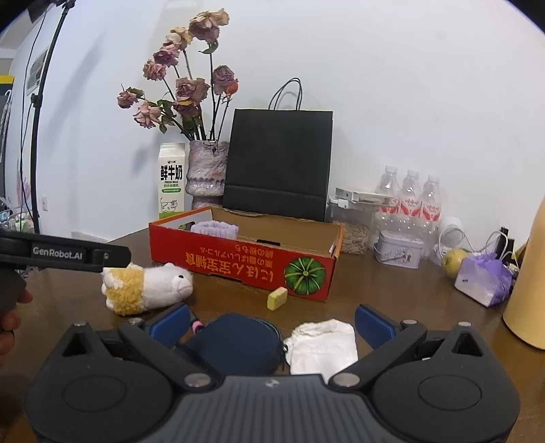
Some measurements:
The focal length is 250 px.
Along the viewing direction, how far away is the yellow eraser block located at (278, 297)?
32.8 centimetres
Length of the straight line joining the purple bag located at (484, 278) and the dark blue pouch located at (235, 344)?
46.4 centimetres
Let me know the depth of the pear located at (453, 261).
45.3 centimetres
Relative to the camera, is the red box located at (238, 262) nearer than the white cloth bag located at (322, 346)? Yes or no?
No
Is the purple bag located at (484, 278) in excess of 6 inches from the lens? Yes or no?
Yes
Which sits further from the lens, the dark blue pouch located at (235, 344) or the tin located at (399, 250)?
The tin
